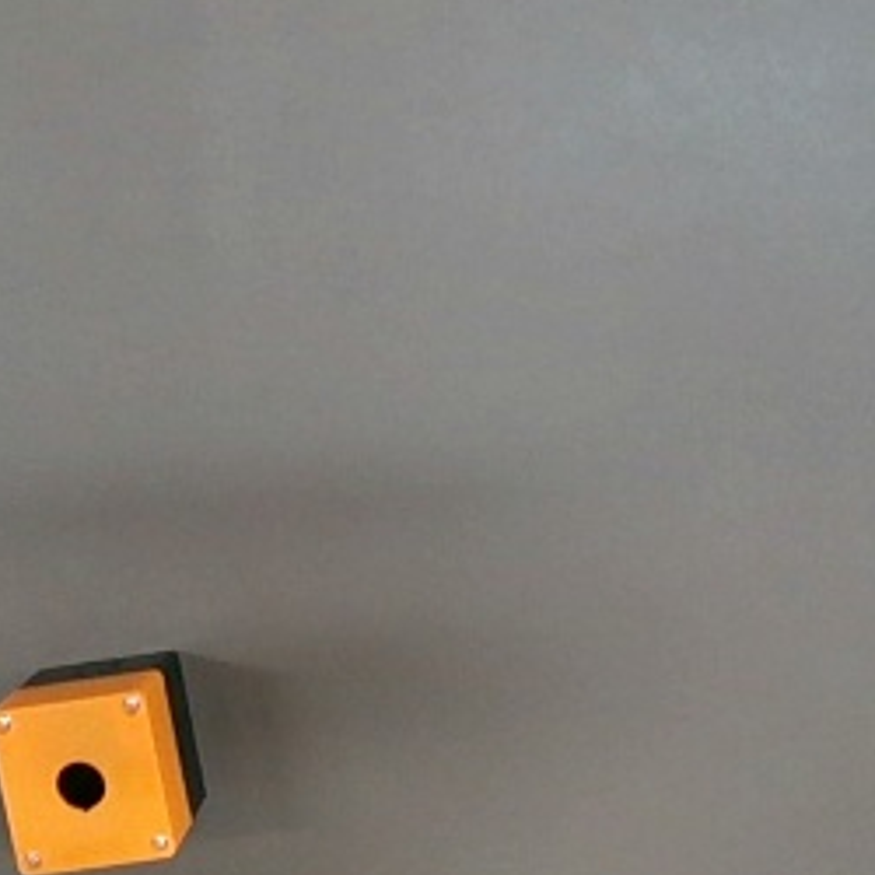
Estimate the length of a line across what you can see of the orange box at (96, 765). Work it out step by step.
Physical span ~ 8.9 cm
Opposite edges: (80, 668), (113, 865)
Span in the image = sqrt((113 - 80)**2 + (865 - 668)**2) = 200 px
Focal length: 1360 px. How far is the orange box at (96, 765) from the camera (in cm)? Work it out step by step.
Distance = focal length * physical span / span in the image = 1360 * 8.9 / 200 = 60.5 cm
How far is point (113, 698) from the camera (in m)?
0.588
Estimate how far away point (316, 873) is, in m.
0.662
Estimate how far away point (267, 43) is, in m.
0.608
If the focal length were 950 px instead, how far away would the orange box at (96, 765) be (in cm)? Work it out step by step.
Distance = focal length * physical span / span in the image = 950 * 8.9 / 200 = 42.3 cm
